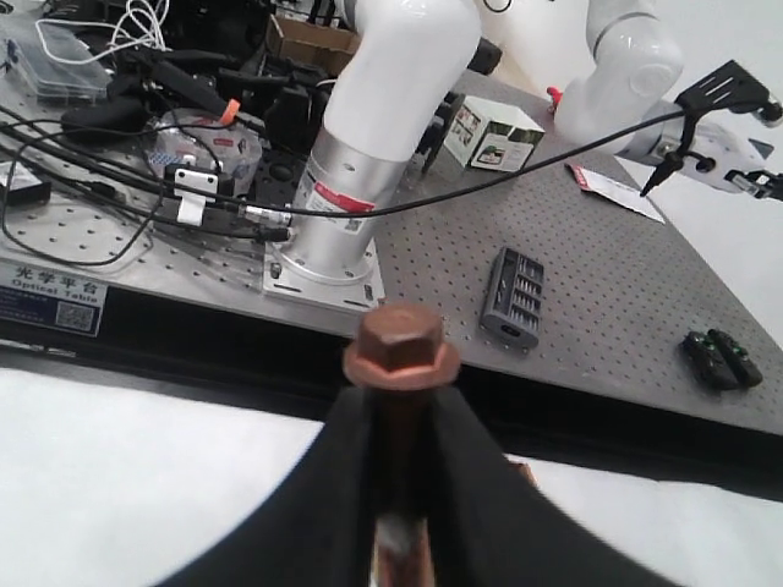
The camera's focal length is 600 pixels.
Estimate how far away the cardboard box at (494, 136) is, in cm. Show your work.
Physical size: about 12.7 cm
Opposite edges: (480, 168), (508, 105)
Size in pixels = sqrt((508 - 480)^2 + (168 - 105)^2) = 69 px
Distance from the camera = focal length * physical size / size in pixels = 600 * 12.7 / 69 = 110.4 cm
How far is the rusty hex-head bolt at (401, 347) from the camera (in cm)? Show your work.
Physical size: about 1.9 cm
Opposite edges: (348, 347), (454, 347)
Size in pixels = 454 - 348 = 106 px
Distance from the camera = focal length * physical size / size in pixels = 600 * 1.9 / 106 = 10.8 cm
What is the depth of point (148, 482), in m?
0.46
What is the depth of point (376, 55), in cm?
50.2
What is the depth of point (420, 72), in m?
0.51
